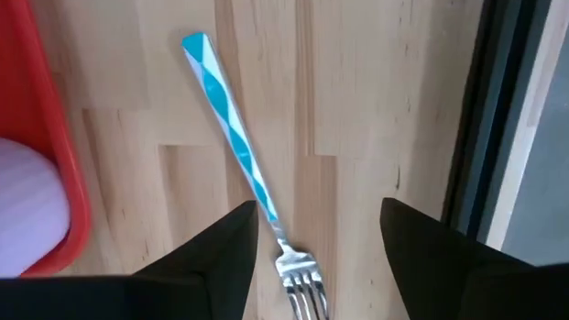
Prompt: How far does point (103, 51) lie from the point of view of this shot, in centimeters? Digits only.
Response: 17.1

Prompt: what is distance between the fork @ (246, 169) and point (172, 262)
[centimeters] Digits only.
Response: 12.1

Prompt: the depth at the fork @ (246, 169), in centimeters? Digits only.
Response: 18.2

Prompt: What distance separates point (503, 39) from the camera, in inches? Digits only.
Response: 5.7

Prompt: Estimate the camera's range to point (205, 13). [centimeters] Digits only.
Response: 16.0

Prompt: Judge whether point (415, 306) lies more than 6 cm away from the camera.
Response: yes

